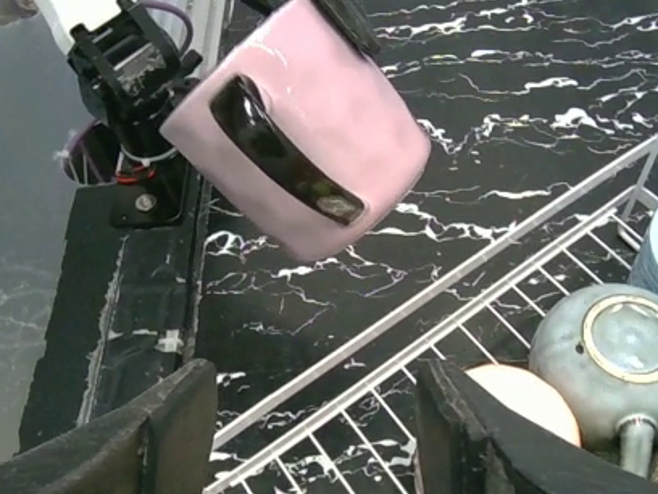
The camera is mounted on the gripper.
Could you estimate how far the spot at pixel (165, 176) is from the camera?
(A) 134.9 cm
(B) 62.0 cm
(B)
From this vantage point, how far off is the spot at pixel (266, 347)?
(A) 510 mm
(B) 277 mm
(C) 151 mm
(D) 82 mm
(A)
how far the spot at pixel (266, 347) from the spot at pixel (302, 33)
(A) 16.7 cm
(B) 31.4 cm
(B)
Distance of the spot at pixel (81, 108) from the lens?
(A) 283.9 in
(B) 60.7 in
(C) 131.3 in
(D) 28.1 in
(D)
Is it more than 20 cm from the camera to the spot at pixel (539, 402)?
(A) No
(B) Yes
(B)
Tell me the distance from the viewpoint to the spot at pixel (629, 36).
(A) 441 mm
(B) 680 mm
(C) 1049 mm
(B)
